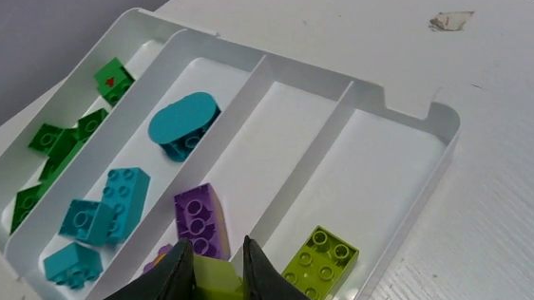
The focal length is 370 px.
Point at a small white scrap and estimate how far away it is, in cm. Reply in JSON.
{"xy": [450, 21], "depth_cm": 29.7}
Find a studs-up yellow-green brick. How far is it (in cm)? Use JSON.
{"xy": [317, 270], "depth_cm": 23.1}
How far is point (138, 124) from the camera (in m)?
0.365
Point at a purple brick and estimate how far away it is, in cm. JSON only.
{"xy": [200, 217], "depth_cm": 28.0}
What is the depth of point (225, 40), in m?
0.325
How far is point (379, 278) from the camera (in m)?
0.236
